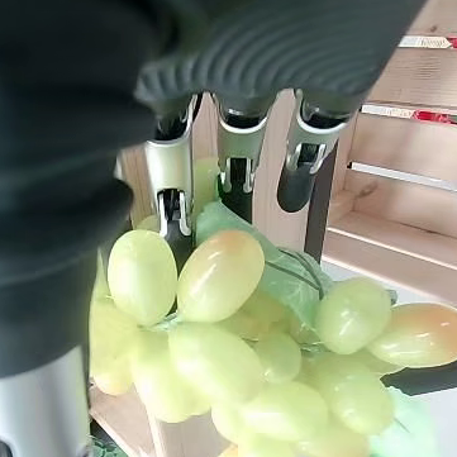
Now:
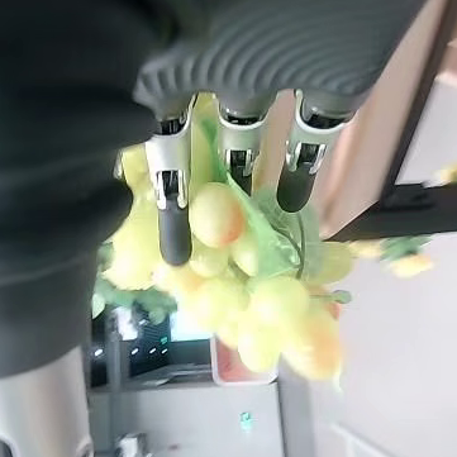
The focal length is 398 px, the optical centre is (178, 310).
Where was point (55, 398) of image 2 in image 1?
on the gripper
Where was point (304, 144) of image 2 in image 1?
on the gripper
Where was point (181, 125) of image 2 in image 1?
on the gripper
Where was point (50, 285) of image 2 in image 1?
on the gripper
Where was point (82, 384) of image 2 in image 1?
on the gripper
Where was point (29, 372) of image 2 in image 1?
on the gripper
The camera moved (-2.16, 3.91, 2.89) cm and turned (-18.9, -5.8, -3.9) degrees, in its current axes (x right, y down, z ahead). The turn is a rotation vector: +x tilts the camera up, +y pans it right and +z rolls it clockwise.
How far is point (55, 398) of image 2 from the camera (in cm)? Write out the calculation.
In image 1: it moves with the camera, so can't triangulate
Depth ≈ 6.9 cm
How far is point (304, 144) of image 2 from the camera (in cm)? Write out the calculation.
In image 1: it moves with the camera, so can't triangulate
Depth ≈ 13.1 cm
